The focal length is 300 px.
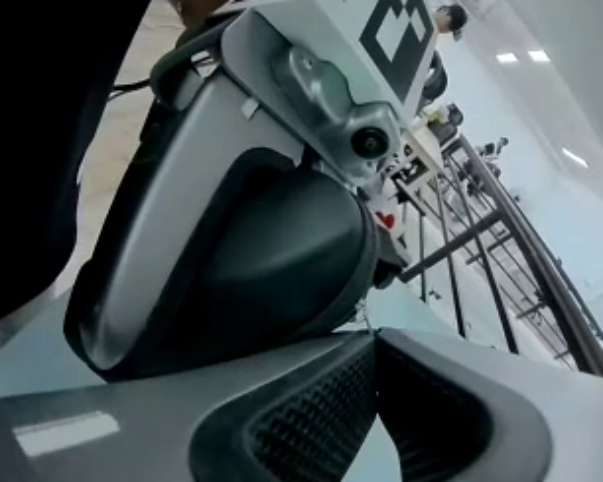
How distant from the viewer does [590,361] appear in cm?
51.0

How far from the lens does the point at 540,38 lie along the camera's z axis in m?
1.73

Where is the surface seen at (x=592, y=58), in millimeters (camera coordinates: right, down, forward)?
(2640, -1637, 1556)

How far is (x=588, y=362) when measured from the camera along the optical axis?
0.51m

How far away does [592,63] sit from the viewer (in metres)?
1.59

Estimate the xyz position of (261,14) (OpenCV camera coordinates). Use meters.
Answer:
(-0.022, -0.092, 0.104)

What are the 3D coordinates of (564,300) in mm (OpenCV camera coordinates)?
(768, 220, 684)

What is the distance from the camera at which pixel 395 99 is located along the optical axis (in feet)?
0.41

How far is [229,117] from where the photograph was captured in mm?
115

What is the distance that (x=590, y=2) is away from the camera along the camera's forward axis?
1.27 meters

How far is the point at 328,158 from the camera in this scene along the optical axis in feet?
0.45

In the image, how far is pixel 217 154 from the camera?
0.12 m
